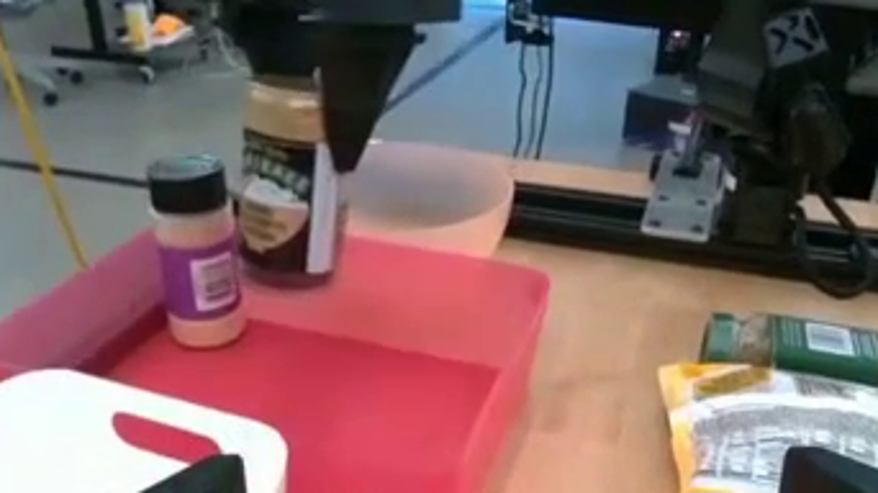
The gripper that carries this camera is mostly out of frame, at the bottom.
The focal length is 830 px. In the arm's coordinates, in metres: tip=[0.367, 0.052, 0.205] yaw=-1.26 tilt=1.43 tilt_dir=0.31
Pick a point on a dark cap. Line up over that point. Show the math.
Dark cap: pixel (188, 186)
Spot straight below the gripper: below the image
Gap right in the image: about -0.146 m
Gap up in the image: about 0.365 m
Image right, in the arm's axes = (cos(yaw), sin(yaw)) = (cos(-1.26), sin(-1.26)) = (0.306, -0.952)
Image up, in the arm's axes = (-sin(yaw), cos(yaw)) = (0.952, 0.306)
Move = gap right * image right + gap up * image up = -0.146 * (0.306, -0.952) + 0.365 * (0.952, 0.306) = (0.303, 0.251) m
Goal = tip + move = (0.367, 0.052) + (0.303, 0.251) = (0.670, 0.303) m
Length of the move = sqrt(0.303^2 + 0.251^2) = 0.393 m
Lined up already (within 0.02 m)? 0.393 >= 0.02, so no
